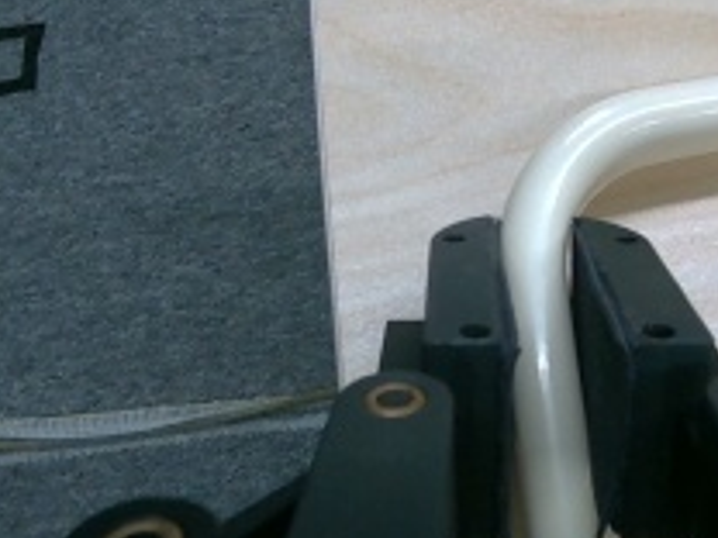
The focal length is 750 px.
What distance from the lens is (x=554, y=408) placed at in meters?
0.084

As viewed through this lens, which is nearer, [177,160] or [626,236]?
[626,236]

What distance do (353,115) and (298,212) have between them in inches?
27.52

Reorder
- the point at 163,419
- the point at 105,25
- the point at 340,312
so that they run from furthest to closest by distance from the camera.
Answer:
the point at 105,25
the point at 163,419
the point at 340,312

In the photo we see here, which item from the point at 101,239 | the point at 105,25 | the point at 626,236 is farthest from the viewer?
the point at 105,25

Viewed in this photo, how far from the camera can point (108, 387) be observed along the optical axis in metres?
0.792

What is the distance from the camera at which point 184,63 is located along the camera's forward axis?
909 millimetres

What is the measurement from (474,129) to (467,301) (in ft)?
0.170

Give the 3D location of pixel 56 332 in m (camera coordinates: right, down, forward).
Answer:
(-0.302, 0.064, 0.821)

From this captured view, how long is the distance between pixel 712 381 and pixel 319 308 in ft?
2.364

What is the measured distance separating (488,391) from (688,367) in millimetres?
20

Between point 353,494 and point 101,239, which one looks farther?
point 101,239

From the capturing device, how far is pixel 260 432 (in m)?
0.753

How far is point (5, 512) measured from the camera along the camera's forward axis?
30.24 inches

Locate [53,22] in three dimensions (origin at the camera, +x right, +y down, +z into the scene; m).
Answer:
(-0.366, -0.302, 0.956)

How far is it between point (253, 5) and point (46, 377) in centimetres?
48.0

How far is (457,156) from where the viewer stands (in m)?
0.123

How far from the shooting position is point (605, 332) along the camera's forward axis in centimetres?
7.7

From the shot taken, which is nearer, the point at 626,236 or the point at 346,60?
the point at 626,236

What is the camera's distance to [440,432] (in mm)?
65

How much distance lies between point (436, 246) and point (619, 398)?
0.031 m

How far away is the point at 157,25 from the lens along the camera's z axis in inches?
36.69

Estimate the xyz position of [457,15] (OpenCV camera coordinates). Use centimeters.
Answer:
(1.8, -4.6, 13.2)
